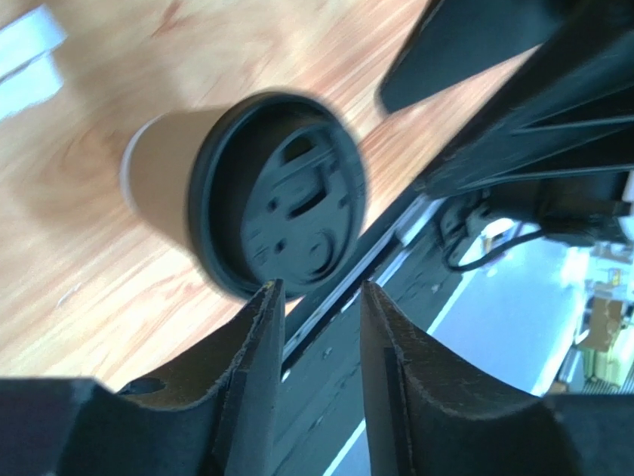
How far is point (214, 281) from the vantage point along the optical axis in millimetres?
183

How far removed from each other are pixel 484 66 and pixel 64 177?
18.9cm

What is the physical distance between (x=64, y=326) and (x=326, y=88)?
21.5 cm

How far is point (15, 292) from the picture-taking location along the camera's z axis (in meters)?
0.220

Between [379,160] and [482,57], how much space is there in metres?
0.206

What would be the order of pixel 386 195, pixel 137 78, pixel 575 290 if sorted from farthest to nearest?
pixel 575 290
pixel 386 195
pixel 137 78

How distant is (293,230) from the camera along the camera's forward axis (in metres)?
0.190

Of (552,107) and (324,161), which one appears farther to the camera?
(324,161)

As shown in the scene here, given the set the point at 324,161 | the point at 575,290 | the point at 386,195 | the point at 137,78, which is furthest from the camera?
the point at 575,290

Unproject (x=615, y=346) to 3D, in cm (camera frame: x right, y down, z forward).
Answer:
(224.3, 81.4, 363.2)

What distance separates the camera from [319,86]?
0.327m

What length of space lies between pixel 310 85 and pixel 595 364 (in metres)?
4.310

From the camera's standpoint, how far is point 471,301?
1.857ft

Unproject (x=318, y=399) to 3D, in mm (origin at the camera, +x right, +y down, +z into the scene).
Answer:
(1, 129, 393)

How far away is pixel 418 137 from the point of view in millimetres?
426

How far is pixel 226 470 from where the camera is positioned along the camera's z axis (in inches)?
2.41

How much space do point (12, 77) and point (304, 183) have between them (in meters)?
0.128

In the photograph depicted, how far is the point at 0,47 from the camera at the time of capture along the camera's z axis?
7.65 inches

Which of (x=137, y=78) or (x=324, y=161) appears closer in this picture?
(x=324, y=161)

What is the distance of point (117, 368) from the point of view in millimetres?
264

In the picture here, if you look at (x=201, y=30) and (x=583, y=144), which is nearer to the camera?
(x=583, y=144)

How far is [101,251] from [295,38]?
0.561 feet

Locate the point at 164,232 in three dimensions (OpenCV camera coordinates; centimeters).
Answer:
(-6.9, -0.3, 22.3)
